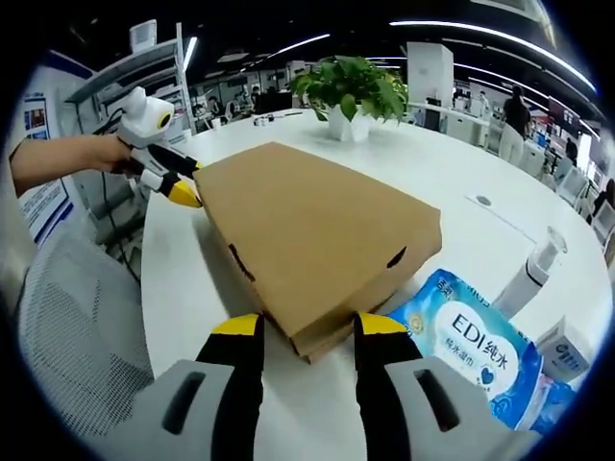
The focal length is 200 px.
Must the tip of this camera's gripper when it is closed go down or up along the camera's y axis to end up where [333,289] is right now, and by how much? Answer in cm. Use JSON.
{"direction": "up", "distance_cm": 2.2}

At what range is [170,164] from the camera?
0.861 ft

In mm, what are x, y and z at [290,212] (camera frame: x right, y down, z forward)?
(-14, -11, 158)

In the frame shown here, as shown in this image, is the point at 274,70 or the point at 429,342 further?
the point at 274,70

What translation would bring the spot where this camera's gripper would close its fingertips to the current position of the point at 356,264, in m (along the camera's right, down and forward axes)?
(0.017, -0.033, -0.013)

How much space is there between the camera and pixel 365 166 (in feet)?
1.463

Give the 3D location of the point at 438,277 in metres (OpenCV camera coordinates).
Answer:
(0.122, 0.047, 0.158)

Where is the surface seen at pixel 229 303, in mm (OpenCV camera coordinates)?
(-87, 84, 199)

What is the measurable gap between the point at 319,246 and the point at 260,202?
7.6 cm

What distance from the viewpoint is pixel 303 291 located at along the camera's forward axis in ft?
0.340

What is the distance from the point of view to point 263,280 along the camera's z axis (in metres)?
0.110

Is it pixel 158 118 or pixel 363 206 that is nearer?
pixel 363 206

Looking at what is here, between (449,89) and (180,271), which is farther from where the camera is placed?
(449,89)

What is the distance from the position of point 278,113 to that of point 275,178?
4.740ft

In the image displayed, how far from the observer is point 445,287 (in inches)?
5.88

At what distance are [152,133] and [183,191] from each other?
0.103 m

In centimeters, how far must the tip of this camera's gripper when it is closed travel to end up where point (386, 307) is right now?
9.0

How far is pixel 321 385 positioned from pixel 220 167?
11.27 inches

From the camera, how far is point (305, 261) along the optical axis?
4.70 inches

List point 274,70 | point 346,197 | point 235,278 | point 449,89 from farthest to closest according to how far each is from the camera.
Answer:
point 274,70 > point 449,89 > point 235,278 > point 346,197

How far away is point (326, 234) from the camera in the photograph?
0.445 ft

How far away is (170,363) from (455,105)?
5.979 m

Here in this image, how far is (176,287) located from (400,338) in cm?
25.8

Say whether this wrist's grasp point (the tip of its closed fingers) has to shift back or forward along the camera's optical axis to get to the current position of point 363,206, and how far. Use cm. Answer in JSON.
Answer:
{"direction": "forward", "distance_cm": 3.0}

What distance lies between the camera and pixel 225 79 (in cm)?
447.7

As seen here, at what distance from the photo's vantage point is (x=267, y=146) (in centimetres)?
30.5

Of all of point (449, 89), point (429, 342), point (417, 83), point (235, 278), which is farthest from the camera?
point (417, 83)
